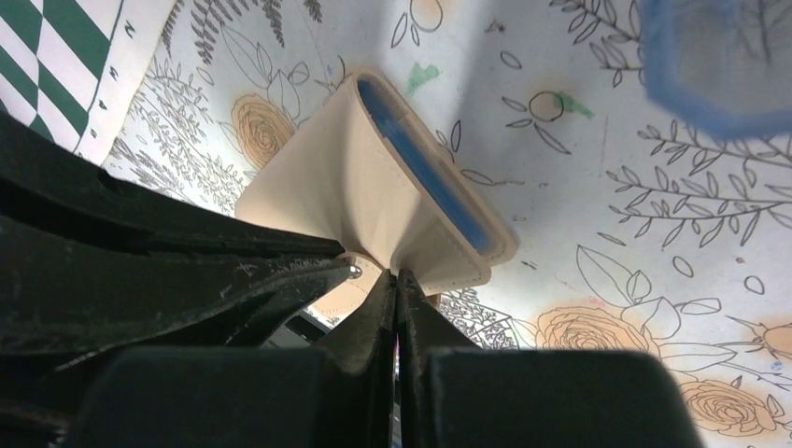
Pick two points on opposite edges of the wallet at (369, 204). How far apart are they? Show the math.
Actual size ≈ 7.7 cm
Opposite edges: (296, 133), (454, 288)
Size in pixels = sqrt((454 - 296)^2 + (288 - 133)^2) = 221 px
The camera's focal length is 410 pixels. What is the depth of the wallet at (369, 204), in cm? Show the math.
Depth = focal length * actual size / size in pixels = 410 * 7.7 / 221 = 14.3 cm
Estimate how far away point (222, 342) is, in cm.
11.8
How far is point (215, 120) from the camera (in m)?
0.177
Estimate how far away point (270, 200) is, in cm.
16.2
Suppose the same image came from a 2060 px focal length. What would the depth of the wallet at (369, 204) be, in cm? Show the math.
Depth = focal length * actual size / size in pixels = 2060 * 7.7 / 221 = 71.8 cm
